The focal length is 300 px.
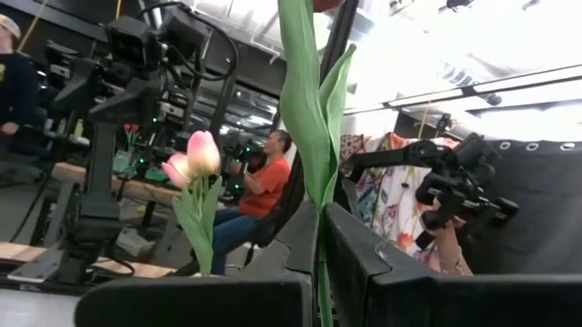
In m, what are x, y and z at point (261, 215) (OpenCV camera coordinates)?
(-0.233, 0.353, 2.108)

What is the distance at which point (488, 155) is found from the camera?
58.9 centimetres

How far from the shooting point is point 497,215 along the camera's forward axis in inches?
21.72

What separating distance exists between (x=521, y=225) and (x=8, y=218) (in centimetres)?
390.3

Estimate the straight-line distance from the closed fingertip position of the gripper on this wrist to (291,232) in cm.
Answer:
3.2

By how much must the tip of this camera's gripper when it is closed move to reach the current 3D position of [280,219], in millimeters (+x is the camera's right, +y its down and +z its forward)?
(-38, 91, 501)

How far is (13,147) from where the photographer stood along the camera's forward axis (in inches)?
134.61

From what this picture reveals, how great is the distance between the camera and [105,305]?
36 mm

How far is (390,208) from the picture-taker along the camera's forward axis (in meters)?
2.54

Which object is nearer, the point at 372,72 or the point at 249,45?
the point at 372,72

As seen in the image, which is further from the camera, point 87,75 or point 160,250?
point 160,250

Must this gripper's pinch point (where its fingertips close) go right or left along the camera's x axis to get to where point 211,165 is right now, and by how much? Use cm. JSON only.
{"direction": "left", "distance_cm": 9.5}

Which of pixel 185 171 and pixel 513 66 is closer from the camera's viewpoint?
pixel 185 171

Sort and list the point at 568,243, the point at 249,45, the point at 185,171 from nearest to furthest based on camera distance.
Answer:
the point at 185,171
the point at 568,243
the point at 249,45

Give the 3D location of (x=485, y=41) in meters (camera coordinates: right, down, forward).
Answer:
(1.889, -1.238, 2.880)

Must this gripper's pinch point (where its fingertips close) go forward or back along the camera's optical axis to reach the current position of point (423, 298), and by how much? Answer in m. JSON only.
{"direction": "back", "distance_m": 0.071}

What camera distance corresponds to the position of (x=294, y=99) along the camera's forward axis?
111mm

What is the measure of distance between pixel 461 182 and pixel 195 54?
1.715 feet

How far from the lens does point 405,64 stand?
363.0 cm

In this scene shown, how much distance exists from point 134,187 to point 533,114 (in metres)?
3.94

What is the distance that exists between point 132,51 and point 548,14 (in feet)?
10.17

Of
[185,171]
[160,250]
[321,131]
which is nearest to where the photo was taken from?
[321,131]

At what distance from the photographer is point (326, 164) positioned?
0.11m

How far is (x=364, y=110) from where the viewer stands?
13.399 feet

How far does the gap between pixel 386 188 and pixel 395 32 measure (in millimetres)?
1856

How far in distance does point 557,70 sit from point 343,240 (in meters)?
3.49

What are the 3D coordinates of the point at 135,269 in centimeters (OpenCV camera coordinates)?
(-34.3, 22.4, 63.4)
